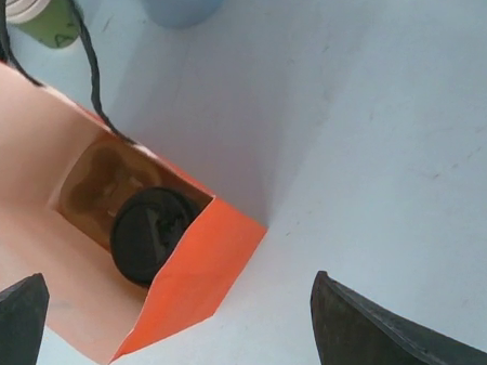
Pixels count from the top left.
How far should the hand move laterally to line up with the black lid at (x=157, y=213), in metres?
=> Left by 0.020m.
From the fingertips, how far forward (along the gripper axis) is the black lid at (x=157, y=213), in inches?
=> Approx. 7.4in.
